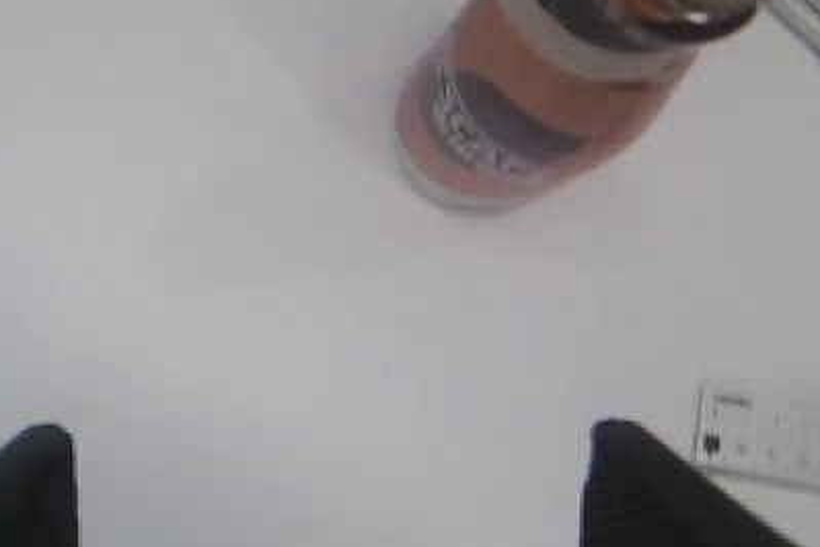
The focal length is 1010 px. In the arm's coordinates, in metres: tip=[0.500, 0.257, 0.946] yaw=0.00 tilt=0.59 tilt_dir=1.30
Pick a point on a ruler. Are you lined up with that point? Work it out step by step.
Ruler: pixel (757, 432)
Where the gripper would land: (212, 459)
Error right in the image ≈ 0.175 m
Error up in the image ≈ 0.010 m
Image right, in the arm's axes = (cos(yaw), sin(yaw)) = (cos(0.00), sin(0.00)) = (1.000, 0.000)
Image up, in the arm's axes = (-sin(yaw), cos(yaw)) = (0.000, 1.000)
Move = error right × image right + error up × image up = 0.175 × (1.000, 0.000) + 0.010 × (0.000, 1.000) = (0.175, 0.010) m
New position = tip + move = (0.500, 0.257) + (0.175, 0.010) = (0.675, 0.267) m
Distance to move = √(0.175² + 0.010²) = 0.175 m
Lined up (within 0.02 m)? 0.175 ≥ 0.02, so no
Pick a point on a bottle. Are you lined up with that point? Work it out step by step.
Bottle: pixel (570, 48)
Where the gripper would land: (212, 459)
Error right in the image ≈ 0.065 m
Error up in the image ≈ 0.089 m
Image right, in the arm's axes = (cos(yaw), sin(yaw)) = (cos(0.00), sin(0.00)) = (1.000, 0.000)
Image up, in the arm's axes = (-sin(yaw), cos(yaw)) = (0.000, 1.000)
Move = error right × image right + error up × image up = 0.065 × (1.000, 0.000) + 0.089 × (0.000, 1.000) = (0.065, 0.089) m
New position = tip + move = (0.500, 0.257) + (0.065, 0.089) = (0.565, 0.346) m
Distance to move = √(0.065² + 0.089²) = 0.110 m
Lined up (within 0.02 m)? 0.110 ≥ 0.02, so no
